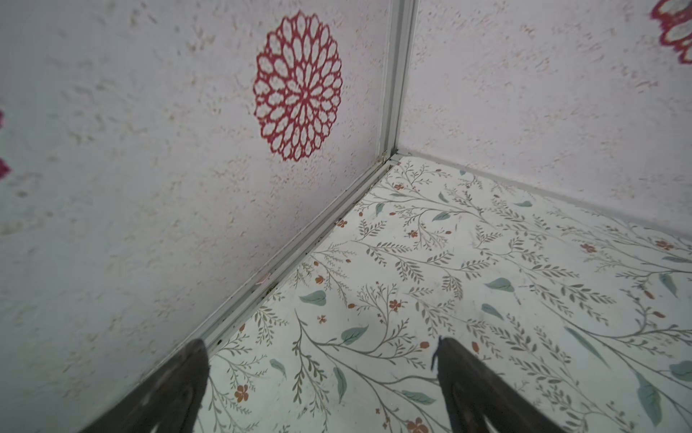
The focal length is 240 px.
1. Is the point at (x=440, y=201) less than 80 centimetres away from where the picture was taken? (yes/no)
yes
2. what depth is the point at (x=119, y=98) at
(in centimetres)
18.5 centimetres
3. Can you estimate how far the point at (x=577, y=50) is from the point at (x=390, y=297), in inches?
15.8 inches
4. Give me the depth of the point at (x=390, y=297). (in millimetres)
294 millimetres
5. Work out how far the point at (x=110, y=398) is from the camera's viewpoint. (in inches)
10.8 inches
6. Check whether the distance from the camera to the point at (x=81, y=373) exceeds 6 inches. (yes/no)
yes
